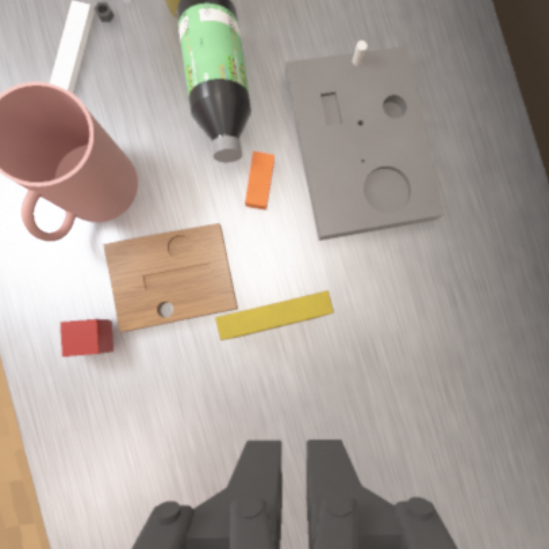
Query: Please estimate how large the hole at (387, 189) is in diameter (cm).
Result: 5.3
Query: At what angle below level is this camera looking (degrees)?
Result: 81
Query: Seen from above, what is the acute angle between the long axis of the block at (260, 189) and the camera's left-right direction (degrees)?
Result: 81
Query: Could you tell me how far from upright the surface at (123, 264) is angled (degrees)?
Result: 90
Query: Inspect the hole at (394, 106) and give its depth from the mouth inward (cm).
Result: 1.3
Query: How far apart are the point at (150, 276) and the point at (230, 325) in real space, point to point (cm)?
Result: 16.1
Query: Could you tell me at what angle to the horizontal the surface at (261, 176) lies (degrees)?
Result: 0
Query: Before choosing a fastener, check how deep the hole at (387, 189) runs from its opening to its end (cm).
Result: 0.7
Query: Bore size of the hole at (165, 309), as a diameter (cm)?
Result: 1.7
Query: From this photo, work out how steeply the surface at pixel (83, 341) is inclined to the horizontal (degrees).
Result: 0
